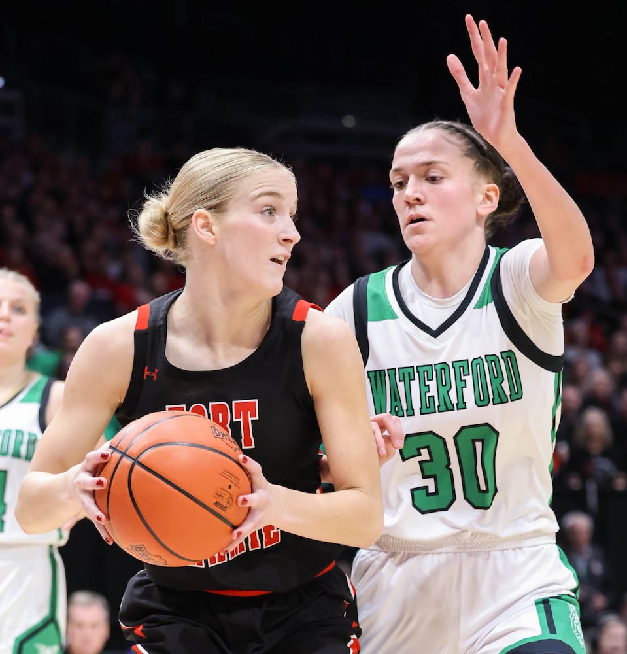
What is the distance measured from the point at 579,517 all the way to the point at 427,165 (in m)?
4.65

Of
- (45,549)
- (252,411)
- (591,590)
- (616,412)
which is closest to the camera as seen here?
(252,411)

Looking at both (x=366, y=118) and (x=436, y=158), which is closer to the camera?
(x=436, y=158)

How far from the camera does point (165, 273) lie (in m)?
10.2

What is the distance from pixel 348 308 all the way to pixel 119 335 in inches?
44.5

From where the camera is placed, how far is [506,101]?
116 inches

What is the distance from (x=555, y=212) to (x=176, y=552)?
1640 mm

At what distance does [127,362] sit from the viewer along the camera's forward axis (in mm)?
2662

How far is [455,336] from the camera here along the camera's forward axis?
11.1 feet

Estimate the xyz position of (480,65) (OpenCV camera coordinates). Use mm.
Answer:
(552, -861, 3037)

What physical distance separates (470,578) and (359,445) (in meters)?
0.93

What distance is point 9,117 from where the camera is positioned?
13.0 m

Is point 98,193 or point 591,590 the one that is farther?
point 98,193

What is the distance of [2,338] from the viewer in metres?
4.54

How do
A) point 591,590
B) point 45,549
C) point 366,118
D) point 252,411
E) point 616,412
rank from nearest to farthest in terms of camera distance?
1. point 252,411
2. point 45,549
3. point 591,590
4. point 616,412
5. point 366,118

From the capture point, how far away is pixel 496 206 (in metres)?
3.63

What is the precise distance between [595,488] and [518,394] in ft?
14.9

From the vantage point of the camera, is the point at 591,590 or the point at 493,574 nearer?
the point at 493,574

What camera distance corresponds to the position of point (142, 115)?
45.0 feet

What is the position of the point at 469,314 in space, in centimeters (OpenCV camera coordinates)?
(58, -5, 340)

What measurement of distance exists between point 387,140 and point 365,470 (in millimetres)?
14650

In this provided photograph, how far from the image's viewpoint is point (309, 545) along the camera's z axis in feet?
8.81

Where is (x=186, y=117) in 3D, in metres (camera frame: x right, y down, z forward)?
(-1.96, -3.25, 14.27)
